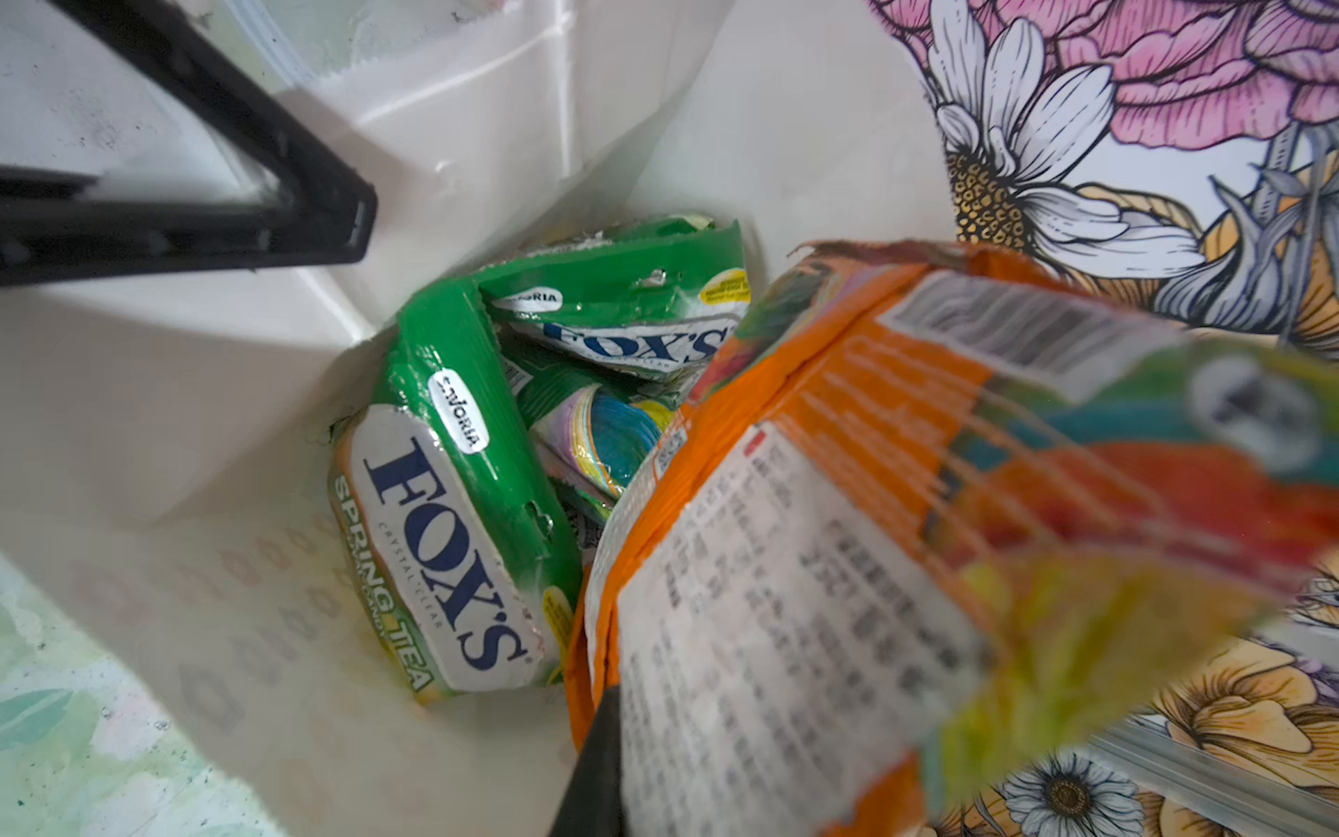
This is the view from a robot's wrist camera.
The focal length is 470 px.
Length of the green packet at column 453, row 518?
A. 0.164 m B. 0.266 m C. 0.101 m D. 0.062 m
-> C. 0.101 m
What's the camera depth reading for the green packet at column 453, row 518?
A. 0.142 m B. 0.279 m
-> A. 0.142 m
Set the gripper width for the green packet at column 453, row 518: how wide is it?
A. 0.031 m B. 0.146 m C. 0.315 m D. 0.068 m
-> D. 0.068 m
